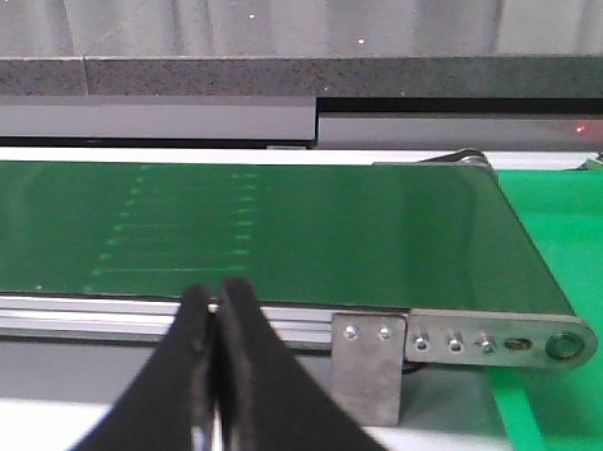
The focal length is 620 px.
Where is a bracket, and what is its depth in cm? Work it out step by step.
Position in the image: (366, 339)
Edge pixels: (332, 367), (401, 370)
Size in the image = √((401 - 332)² + (370 - 367)²) = 69 px
Actual size ≈ 3.2 cm
Distance from the camera = focal length · actual size / size in the image = 620 · 3.2 / 69 = 28.8 cm
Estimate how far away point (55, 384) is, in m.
0.356
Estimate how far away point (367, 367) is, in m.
0.297
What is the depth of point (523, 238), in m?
0.333
